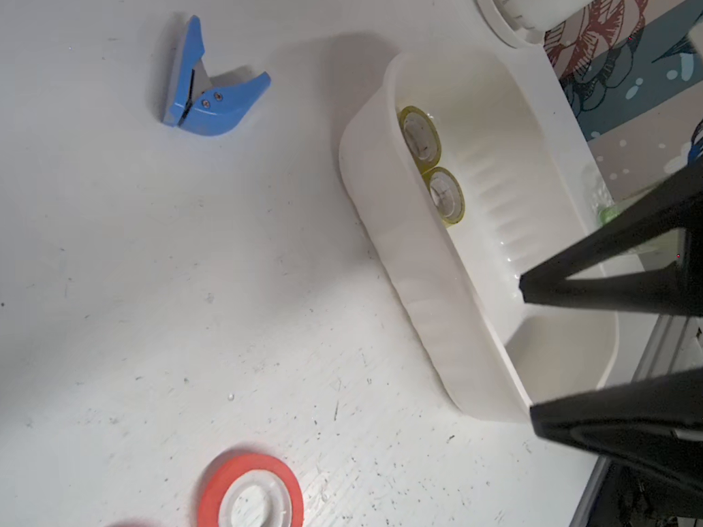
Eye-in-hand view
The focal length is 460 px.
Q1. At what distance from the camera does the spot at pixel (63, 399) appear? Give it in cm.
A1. Roughly 17.9 cm from the viewpoint.

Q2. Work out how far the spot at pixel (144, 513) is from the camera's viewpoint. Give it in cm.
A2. The depth is 18.6 cm.

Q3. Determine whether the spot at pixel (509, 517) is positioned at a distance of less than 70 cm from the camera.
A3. yes

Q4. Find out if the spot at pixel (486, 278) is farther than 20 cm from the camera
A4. yes

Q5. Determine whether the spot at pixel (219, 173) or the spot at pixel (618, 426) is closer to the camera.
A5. The nearer one is the spot at pixel (618, 426).

